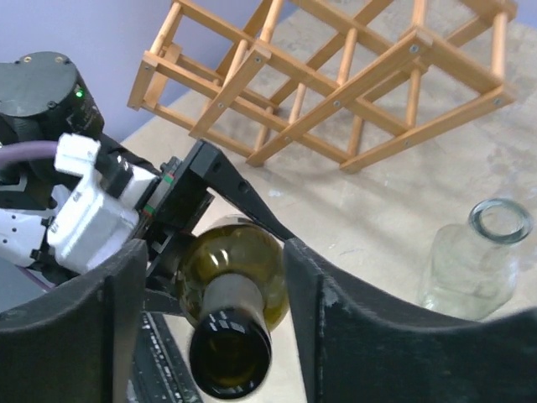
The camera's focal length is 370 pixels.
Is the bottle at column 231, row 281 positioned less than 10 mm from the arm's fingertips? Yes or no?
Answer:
No.
